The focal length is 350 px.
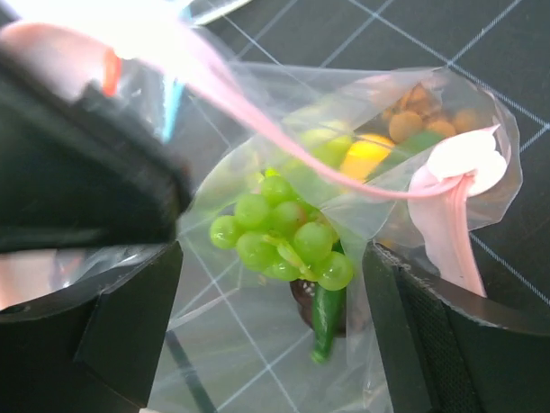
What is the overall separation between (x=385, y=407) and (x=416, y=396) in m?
0.23

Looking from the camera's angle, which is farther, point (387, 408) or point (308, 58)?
point (308, 58)

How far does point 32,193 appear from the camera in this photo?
0.06m

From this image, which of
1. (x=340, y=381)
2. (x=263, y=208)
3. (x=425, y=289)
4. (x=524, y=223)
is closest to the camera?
(x=425, y=289)

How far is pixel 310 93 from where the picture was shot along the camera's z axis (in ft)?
1.26

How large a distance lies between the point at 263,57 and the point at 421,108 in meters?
0.20

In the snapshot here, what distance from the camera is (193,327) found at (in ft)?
1.23

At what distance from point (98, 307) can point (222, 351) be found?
0.30 meters

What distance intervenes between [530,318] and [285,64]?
39.4 cm

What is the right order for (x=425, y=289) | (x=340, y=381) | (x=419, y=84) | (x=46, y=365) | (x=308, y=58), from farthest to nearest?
(x=308, y=58) → (x=419, y=84) → (x=340, y=381) → (x=425, y=289) → (x=46, y=365)

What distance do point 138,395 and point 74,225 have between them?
67mm

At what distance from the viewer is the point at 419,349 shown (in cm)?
9.1

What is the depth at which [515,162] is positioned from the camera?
293 mm

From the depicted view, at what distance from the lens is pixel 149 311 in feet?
0.37

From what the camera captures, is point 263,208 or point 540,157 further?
point 540,157

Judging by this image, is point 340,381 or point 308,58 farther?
point 308,58

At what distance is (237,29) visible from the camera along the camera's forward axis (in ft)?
1.51

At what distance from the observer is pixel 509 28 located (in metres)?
0.32

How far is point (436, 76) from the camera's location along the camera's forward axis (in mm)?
336

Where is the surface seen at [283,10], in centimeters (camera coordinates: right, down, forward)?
(1.0, -24.5, 43.7)

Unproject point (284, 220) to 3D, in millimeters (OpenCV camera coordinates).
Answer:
(5, 7, 174)

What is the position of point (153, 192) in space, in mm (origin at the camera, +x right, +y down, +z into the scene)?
(-22, -3, 64)
